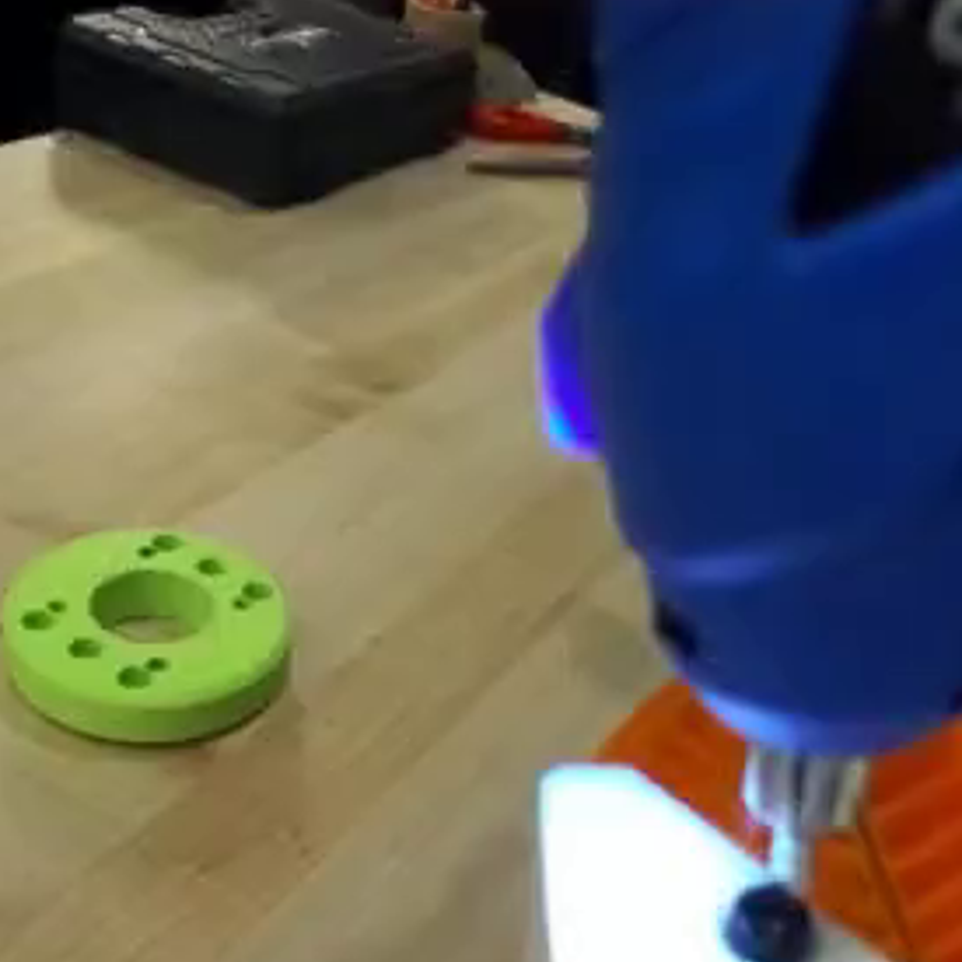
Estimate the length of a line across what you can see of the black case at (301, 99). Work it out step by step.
Physical span ≈ 26.2 cm
Opposite edges: (57, 99), (470, 99)
Span in pixels = 470 − 57 = 413 px
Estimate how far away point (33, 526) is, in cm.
45.2
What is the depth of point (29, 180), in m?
0.688
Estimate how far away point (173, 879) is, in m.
0.342
